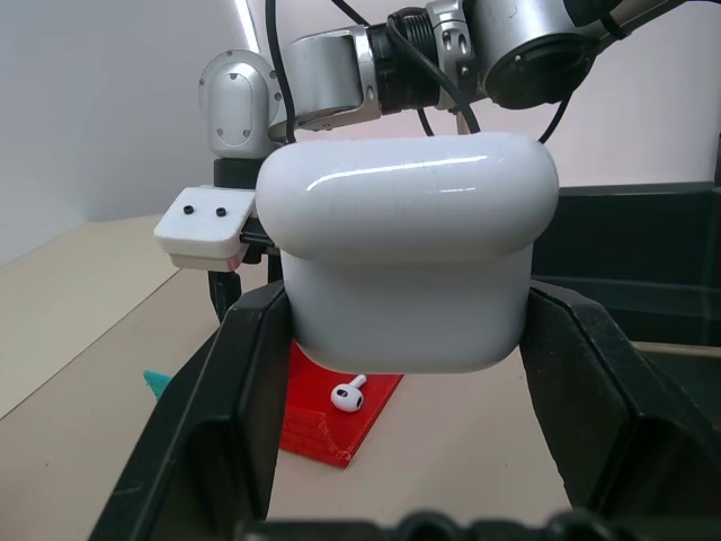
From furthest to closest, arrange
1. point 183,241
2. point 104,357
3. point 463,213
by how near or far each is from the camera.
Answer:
1. point 104,357
2. point 183,241
3. point 463,213

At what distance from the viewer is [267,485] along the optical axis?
7.1 cm

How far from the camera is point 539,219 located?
0.07 metres

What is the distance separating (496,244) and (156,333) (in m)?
0.38

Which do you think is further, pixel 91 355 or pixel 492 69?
pixel 91 355

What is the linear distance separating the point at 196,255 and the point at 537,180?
19.8 centimetres

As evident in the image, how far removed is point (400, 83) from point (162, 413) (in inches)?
10.19

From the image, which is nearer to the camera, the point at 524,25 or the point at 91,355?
the point at 524,25

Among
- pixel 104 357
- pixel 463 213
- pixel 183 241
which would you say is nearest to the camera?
pixel 463 213

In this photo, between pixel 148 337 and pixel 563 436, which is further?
pixel 148 337

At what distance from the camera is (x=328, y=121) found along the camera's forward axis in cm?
28.3

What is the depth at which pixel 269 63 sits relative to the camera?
0.907ft

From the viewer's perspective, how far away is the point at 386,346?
91mm

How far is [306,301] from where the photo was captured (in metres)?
0.09

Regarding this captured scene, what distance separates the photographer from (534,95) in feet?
0.89

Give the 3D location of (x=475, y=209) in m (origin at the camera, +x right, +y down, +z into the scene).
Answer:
(0.018, -0.010, 0.071)

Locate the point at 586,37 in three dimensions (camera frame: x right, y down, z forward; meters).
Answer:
(0.128, -0.133, 0.247)

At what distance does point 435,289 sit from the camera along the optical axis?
0.09 metres

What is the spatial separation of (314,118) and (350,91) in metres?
0.03

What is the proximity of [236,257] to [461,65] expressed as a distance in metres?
0.17

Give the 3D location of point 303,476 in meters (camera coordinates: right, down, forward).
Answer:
(-0.028, 0.101, 0.217)

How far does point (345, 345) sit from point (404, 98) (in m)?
0.23

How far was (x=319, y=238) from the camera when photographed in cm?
7.5
